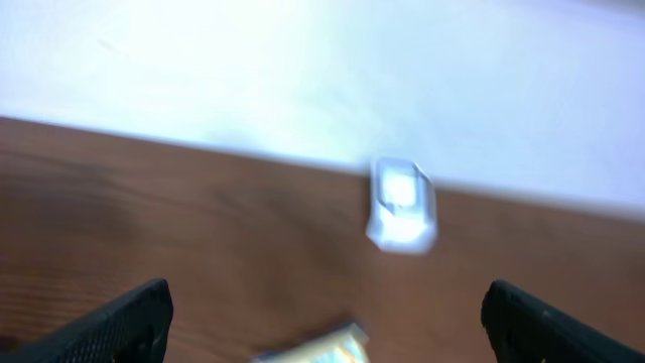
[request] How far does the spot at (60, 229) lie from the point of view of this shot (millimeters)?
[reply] 449 millimetres.
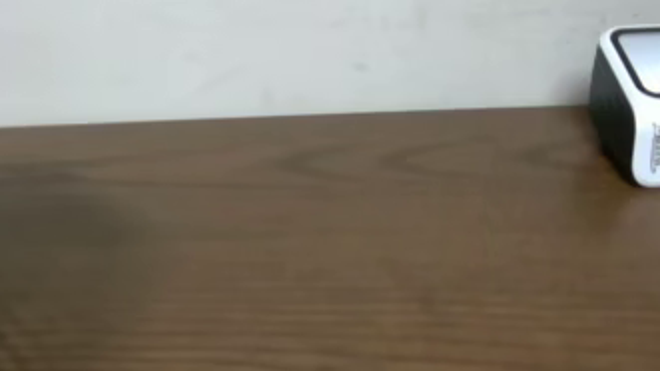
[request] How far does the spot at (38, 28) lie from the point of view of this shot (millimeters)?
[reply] 587 millimetres.
